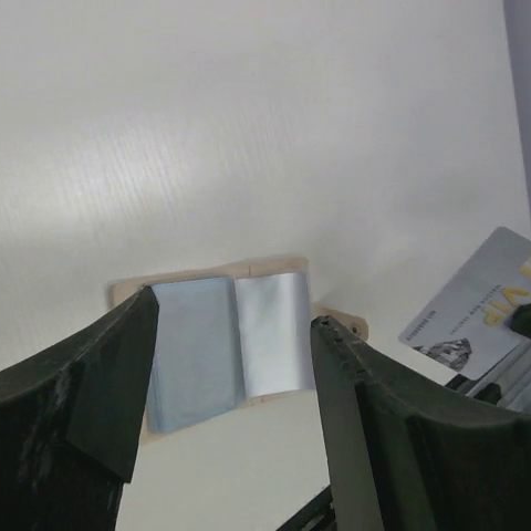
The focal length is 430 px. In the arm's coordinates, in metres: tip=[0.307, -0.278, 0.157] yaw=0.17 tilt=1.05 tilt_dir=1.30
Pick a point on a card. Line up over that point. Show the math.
Card: pixel (461, 331)
Spot straight below the gripper: (102, 307)
Offset right in the image ≈ 0.148 m
Offset up in the image ≈ -0.012 m
Image right, in the arm's axes = (cos(yaw), sin(yaw)) = (cos(0.17), sin(0.17)) = (0.986, 0.169)
Image up, in the arm's axes = (-sin(yaw), cos(yaw)) = (-0.169, 0.986)
Move = offset right · image right + offset up · image up = 0.148 · (0.986, 0.169) + (-0.012) · (-0.169, 0.986) = (0.148, 0.013) m
New position = tip + move = (0.307, -0.278) + (0.148, 0.013) = (0.455, -0.265) m
Length of the move = √(0.148² + 0.013²) = 0.149 m
Lined up before the move (within 0.02 m)? 0.149 ≥ 0.02, so no
